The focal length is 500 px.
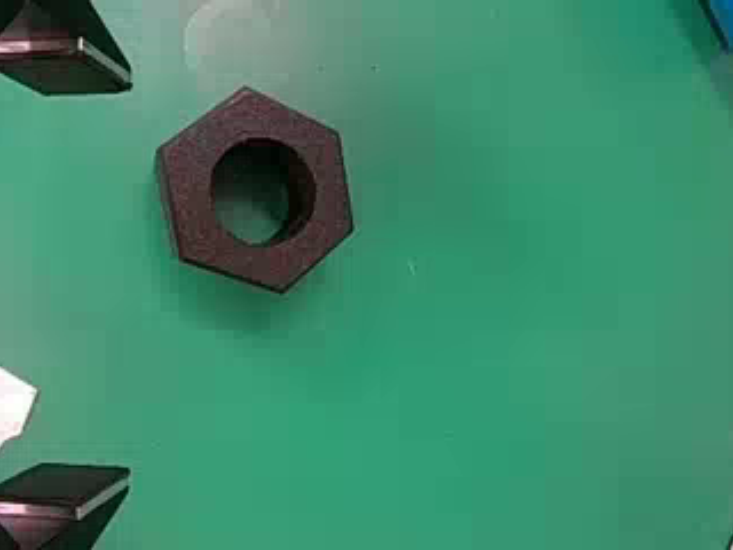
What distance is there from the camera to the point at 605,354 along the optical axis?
16.17 inches

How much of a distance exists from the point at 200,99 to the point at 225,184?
0.048m

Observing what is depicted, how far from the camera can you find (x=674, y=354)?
17.60 inches

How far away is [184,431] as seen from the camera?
0.922ft

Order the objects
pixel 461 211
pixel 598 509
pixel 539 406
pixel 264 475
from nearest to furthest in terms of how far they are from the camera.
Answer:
pixel 264 475 < pixel 461 211 < pixel 539 406 < pixel 598 509

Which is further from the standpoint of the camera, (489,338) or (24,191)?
(489,338)

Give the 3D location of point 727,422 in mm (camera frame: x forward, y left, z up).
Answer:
(486, -363, -149)

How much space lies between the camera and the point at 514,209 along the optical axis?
0.364 meters

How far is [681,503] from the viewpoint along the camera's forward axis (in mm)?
464

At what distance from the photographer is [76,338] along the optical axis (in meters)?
0.258

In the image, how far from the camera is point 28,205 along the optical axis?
0.812 feet

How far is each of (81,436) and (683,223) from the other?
49.1 cm

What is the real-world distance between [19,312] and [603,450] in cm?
43.3

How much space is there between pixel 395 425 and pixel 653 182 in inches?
12.02

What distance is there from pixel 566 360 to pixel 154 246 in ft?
1.031

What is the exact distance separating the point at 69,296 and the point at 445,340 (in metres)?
0.230

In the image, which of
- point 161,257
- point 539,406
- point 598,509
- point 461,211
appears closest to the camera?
point 161,257

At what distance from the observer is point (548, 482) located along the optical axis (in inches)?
15.49

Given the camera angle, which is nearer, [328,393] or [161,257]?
[161,257]

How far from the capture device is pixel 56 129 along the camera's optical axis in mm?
251

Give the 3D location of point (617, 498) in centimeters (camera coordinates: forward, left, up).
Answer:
(42.7, -22.1, -19.7)

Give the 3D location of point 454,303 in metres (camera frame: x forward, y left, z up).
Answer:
(0.348, -0.062, -0.020)

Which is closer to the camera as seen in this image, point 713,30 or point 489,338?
point 489,338
